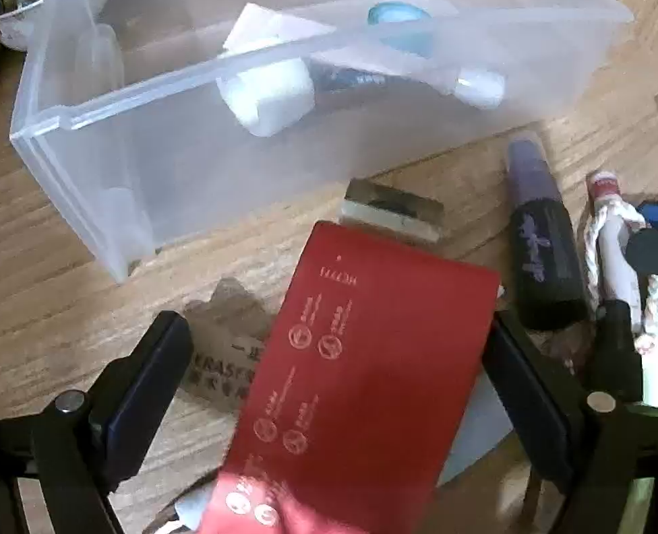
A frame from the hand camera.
What's farther from the viewpoint: the surface at (x=621, y=82) or the surface at (x=268, y=450)?
the surface at (x=621, y=82)
What's farther from the viewpoint: the surface at (x=613, y=329) or the surface at (x=9, y=251)?
the surface at (x=9, y=251)
What's farther from the viewpoint: the surface at (x=618, y=348) or the surface at (x=617, y=68)?
the surface at (x=617, y=68)
